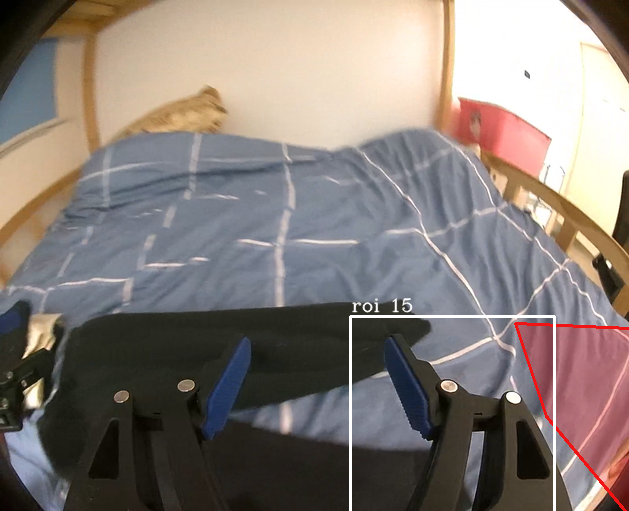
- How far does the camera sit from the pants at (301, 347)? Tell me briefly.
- Looks like 28.5 centimeters.
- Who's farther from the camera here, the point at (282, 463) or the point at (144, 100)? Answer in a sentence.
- It's the point at (144, 100).
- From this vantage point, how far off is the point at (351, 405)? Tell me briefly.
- Roughly 24.3 centimeters from the viewpoint.
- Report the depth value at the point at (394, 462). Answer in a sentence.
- I'd estimate 16.6 centimeters.
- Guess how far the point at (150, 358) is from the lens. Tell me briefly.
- Somewhere near 24.2 centimeters.
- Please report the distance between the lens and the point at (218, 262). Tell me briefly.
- Roughly 40.8 centimeters.
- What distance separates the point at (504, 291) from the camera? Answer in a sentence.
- The camera is 35.7 centimeters from the point at (504, 291).
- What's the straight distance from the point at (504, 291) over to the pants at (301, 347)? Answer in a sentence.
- I get 38.4 centimeters.
